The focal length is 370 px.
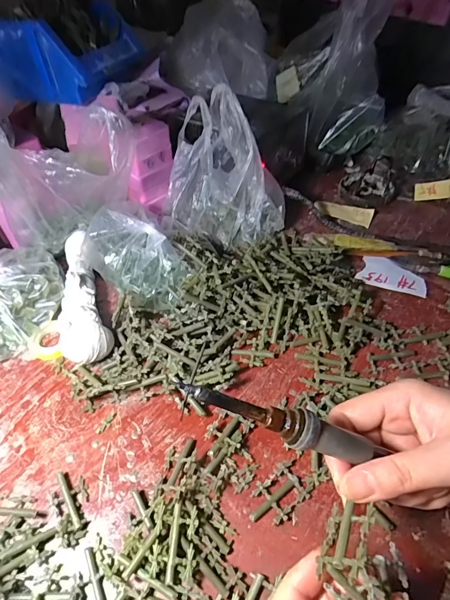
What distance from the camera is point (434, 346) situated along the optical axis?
1.172 feet

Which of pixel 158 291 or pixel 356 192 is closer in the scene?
pixel 158 291

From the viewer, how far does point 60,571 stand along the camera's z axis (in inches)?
8.95

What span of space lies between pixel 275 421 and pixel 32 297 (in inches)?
10.98

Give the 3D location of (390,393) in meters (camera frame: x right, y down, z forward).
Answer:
(0.103, 0.060, 0.234)

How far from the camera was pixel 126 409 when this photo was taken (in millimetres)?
307

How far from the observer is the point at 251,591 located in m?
0.22

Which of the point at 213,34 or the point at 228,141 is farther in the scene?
the point at 213,34

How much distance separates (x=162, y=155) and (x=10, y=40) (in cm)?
20.2

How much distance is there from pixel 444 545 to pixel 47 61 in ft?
1.85

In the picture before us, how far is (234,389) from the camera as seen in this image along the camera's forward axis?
1.050ft

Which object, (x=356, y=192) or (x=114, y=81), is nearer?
(x=114, y=81)

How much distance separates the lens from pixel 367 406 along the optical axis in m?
0.24

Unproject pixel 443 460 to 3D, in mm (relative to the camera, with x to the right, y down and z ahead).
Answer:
(113, 84, 194)

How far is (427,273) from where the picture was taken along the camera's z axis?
1.392ft

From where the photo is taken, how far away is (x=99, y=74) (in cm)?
41.9

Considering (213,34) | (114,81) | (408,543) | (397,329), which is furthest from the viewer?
(213,34)

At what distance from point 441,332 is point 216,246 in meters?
0.24

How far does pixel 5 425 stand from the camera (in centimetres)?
29.4

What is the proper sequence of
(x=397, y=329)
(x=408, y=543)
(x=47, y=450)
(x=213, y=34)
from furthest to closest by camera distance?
(x=213, y=34) → (x=397, y=329) → (x=47, y=450) → (x=408, y=543)

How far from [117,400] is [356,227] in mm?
356

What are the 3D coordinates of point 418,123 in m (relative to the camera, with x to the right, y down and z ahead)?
(0.263, -0.239, 0.546)

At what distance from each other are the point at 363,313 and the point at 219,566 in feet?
0.82
